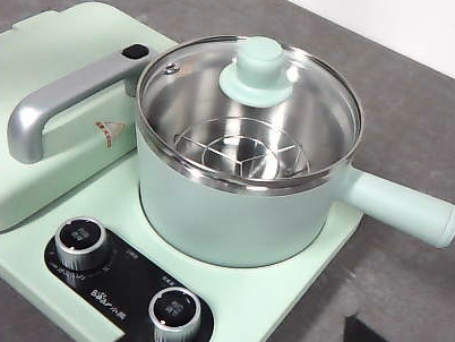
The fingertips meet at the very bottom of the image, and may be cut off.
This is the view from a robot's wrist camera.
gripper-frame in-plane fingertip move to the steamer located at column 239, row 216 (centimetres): 0.6 to the left; 4.7 down
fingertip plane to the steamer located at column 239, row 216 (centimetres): 19.6
